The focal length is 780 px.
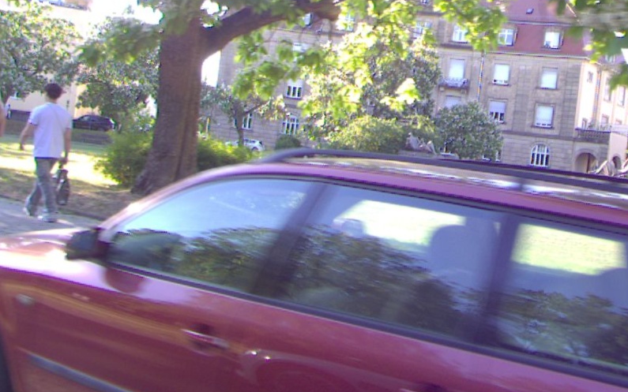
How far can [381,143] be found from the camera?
55382mm

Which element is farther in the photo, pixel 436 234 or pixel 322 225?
pixel 436 234

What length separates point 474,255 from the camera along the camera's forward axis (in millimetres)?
3532

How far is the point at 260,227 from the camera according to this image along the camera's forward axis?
2886 mm

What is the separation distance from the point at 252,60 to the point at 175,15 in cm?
397

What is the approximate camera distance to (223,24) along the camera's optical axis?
1235 cm

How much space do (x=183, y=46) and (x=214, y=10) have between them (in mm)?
810

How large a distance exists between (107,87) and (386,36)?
194 ft

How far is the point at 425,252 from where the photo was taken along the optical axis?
3.42 metres

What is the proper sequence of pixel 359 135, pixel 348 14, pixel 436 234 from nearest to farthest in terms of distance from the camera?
pixel 436 234 < pixel 348 14 < pixel 359 135

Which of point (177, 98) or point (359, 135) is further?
point (359, 135)

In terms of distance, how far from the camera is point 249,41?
46.0 feet

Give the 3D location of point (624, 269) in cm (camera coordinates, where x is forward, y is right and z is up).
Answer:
(260, 108, -25)

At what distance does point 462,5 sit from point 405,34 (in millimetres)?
1892

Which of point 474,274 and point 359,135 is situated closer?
point 474,274

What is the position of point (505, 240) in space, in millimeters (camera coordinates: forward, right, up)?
(2225, 558, -126)

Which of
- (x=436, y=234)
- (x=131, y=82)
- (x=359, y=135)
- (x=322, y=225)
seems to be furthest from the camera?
(x=131, y=82)

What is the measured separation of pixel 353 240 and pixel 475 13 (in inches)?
479

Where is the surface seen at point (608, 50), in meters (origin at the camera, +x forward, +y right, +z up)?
(5.73, 2.28, 1.08)

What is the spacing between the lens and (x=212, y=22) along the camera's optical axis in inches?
431

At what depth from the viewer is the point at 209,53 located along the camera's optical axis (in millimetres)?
12429

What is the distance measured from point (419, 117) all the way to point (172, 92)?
198ft

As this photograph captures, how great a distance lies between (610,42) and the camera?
5.71m
